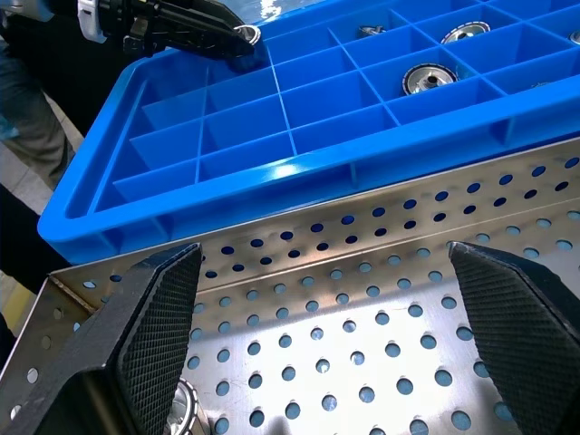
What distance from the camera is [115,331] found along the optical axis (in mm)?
62

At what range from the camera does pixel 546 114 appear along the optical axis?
154 millimetres

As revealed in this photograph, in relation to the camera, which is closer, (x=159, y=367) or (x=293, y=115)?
(x=159, y=367)

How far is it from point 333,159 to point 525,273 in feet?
0.314

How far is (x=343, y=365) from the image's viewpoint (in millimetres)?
153

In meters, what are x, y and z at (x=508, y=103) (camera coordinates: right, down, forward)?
(0.097, -0.049, 0.153)

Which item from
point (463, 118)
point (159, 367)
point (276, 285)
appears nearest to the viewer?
point (159, 367)

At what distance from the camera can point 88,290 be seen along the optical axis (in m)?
0.187

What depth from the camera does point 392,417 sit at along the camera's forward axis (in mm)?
134

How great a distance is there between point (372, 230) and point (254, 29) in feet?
0.650

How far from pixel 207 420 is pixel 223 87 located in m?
0.239

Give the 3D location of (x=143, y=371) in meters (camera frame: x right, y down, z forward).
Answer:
(-0.026, 0.028, 0.065)

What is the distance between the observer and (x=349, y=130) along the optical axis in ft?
0.721

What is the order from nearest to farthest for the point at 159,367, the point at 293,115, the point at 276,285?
the point at 159,367 → the point at 276,285 → the point at 293,115

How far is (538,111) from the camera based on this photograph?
15.3cm

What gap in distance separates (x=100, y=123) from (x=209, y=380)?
0.629ft

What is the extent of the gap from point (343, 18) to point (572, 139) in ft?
0.757

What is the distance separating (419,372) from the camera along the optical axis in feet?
0.469

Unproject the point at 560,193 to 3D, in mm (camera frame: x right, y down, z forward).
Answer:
(137, -12, 175)

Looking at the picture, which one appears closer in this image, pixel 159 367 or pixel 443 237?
pixel 159 367

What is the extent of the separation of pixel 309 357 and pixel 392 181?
90 millimetres

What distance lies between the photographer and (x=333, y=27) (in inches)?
12.68

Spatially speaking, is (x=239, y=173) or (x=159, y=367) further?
(x=239, y=173)
